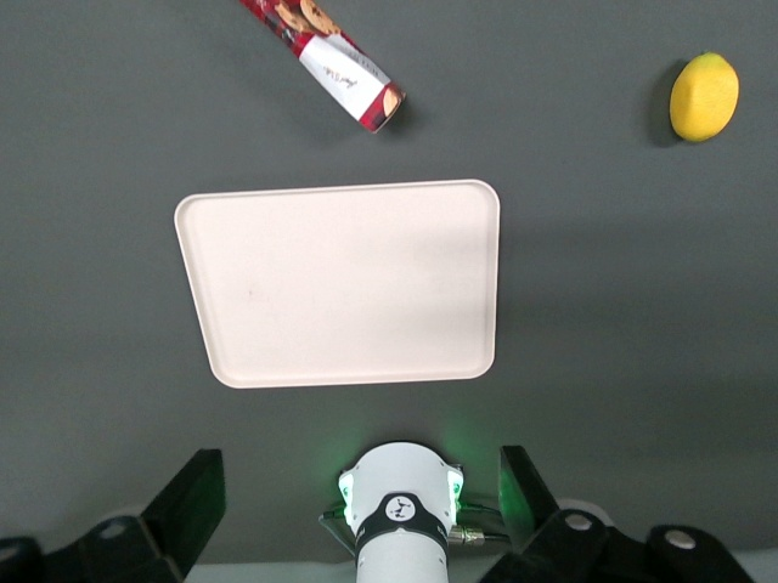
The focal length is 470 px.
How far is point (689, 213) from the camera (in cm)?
52.7
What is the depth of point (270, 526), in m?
0.73
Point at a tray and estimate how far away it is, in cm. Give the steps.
Position in the image: (342, 283)
Endpoints: (192, 294), (497, 277)
Size in the image = √((497 - 192)² + (294 - 277)²) = 305 px
True size ≈ 37.1 cm
Depth = focal length · true size / size in the image = 470 · 37.1 / 305 = 57.2 cm
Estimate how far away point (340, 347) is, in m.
0.61
